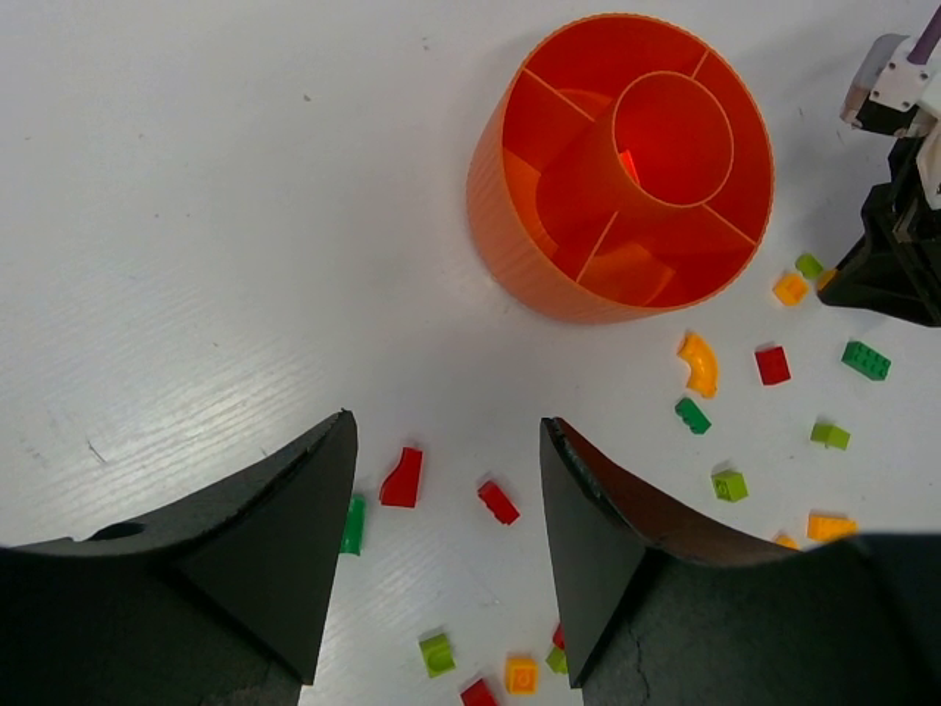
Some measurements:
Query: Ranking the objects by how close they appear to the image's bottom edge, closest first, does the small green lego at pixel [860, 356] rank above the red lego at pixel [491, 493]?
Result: No.
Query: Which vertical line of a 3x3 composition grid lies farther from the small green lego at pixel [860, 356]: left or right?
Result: Left.
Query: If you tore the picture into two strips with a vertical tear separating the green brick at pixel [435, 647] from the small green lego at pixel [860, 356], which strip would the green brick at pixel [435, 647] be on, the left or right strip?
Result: Left.
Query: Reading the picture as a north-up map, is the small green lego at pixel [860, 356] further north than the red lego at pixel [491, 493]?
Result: Yes.
